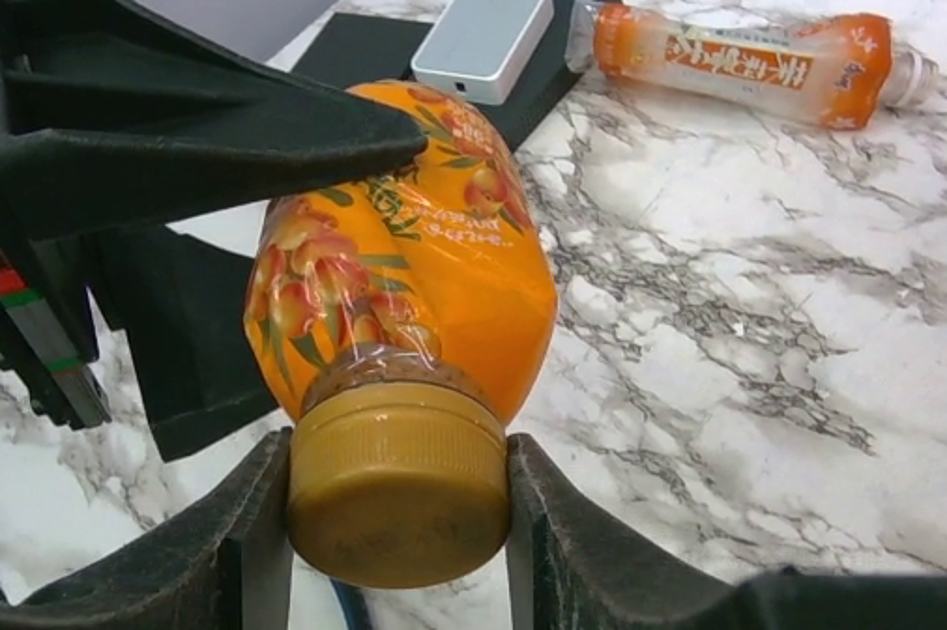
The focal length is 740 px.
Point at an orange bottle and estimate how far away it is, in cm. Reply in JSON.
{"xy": [399, 318], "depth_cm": 14.2}
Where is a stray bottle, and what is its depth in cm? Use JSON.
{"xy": [828, 71], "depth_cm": 41.8}
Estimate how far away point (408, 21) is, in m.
0.568
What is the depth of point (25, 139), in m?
0.122
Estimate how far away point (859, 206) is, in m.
0.421
